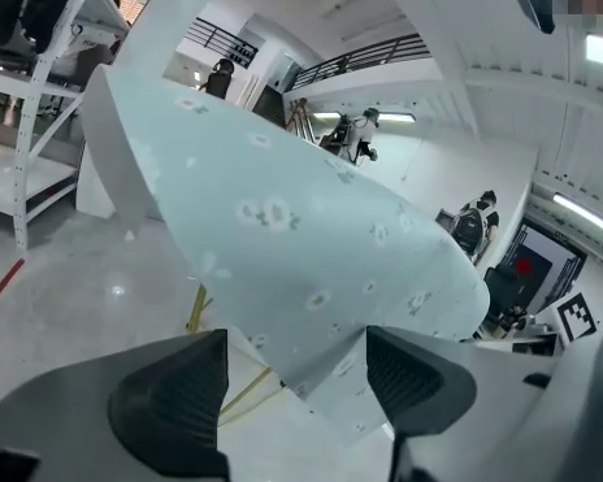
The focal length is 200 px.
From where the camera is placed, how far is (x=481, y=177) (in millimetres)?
2303

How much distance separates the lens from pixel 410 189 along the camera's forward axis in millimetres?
3239

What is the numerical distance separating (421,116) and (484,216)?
281.9 centimetres

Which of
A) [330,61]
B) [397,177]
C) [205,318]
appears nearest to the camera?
[205,318]

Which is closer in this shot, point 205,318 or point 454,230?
point 205,318

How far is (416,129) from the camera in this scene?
326.6 centimetres

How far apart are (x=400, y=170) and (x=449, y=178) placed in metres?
0.95

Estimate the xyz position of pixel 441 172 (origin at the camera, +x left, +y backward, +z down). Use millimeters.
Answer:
(-2366, -2823, -1161)

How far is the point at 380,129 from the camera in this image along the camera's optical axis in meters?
3.96

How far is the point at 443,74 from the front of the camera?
5.281 feet

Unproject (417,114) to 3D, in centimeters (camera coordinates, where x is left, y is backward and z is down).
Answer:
(-227.6, -312.3, -246.3)

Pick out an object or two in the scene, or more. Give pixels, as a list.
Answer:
- cloth (303,259)

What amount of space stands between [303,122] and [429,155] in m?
2.92

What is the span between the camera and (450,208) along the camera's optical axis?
8.658ft

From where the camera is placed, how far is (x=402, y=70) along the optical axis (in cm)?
219.7

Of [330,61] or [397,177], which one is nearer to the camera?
[397,177]

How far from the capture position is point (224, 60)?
1.48 m

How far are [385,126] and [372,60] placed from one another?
1463 millimetres
